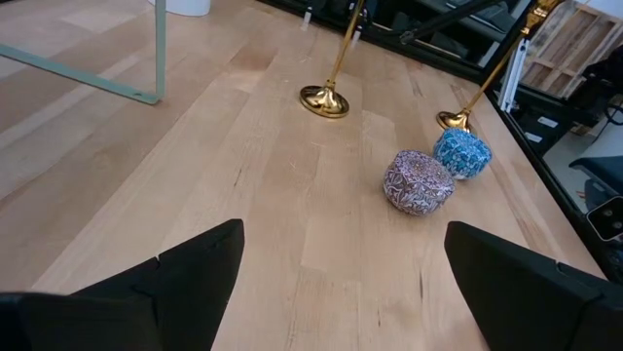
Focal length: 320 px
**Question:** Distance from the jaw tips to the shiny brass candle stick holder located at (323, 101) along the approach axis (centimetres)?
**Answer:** 31.3 centimetres.

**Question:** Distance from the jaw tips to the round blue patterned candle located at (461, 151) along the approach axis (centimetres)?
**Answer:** 25.9 centimetres.

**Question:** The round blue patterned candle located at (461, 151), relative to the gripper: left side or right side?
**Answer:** Right.

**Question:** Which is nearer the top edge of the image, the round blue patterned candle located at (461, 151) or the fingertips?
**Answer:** The round blue patterned candle located at (461, 151).

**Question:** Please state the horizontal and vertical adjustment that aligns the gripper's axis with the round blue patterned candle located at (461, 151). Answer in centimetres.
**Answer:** Right: 16.1 centimetres / down: 4.0 centimetres.

